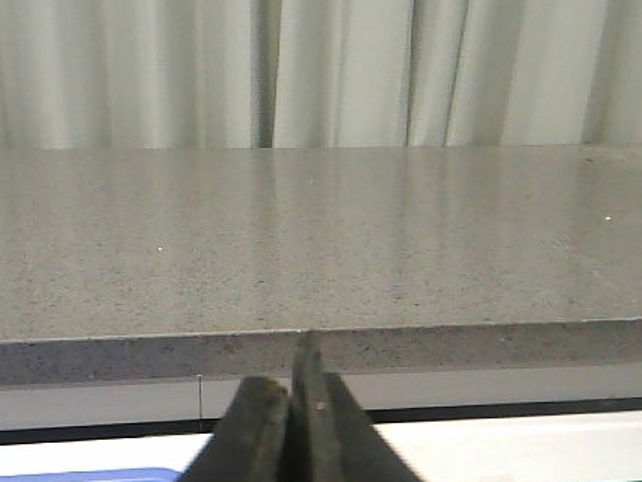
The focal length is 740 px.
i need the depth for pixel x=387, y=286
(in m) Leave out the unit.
0.677
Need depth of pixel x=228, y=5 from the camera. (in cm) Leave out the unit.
108.3
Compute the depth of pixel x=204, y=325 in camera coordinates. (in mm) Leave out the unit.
602
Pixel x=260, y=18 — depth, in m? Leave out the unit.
1.108
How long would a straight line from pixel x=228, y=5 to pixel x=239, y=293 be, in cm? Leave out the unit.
57.9
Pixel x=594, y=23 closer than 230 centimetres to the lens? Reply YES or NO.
YES
